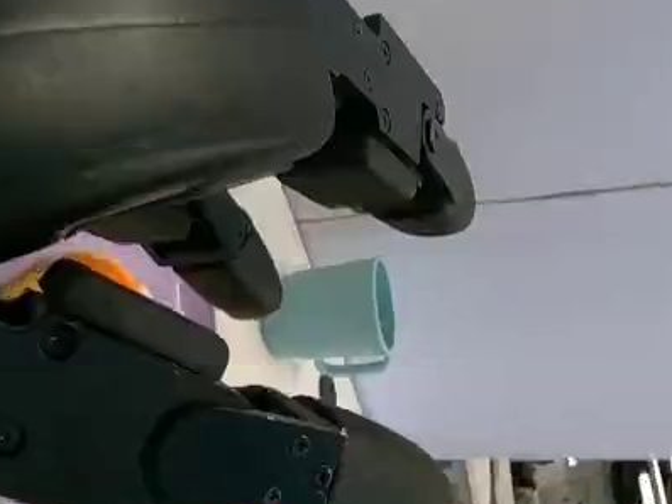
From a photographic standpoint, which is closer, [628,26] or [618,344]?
[628,26]

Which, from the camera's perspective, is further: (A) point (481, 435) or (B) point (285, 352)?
(A) point (481, 435)

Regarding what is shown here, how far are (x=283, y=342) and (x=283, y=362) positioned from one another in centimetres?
4.6

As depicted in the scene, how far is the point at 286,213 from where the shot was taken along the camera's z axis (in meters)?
0.619

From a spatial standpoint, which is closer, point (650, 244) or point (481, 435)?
point (650, 244)

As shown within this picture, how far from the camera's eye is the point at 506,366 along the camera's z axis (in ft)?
2.231

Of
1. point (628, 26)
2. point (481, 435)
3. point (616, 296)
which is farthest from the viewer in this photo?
point (481, 435)

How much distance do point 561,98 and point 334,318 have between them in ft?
0.798

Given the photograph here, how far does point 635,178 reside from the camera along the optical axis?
54.3 cm

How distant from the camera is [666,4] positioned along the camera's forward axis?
0.468 meters

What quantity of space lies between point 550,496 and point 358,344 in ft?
12.945

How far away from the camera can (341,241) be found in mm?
641

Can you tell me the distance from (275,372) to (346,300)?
0.096 meters

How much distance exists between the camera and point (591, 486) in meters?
3.800

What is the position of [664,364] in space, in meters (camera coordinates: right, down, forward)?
(0.318, 0.109, 0.632)

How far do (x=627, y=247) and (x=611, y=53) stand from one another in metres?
0.171

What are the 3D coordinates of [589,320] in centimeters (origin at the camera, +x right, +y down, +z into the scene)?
(24.1, 6.5, 62.5)

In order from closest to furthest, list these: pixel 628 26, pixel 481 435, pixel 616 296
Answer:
1. pixel 628 26
2. pixel 616 296
3. pixel 481 435

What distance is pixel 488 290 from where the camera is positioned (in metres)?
0.633

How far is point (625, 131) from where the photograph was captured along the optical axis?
0.524m

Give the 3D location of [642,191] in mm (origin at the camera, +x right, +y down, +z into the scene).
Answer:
(250, -49, 547)

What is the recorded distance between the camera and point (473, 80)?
20.85 inches

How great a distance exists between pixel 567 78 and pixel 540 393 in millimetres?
334
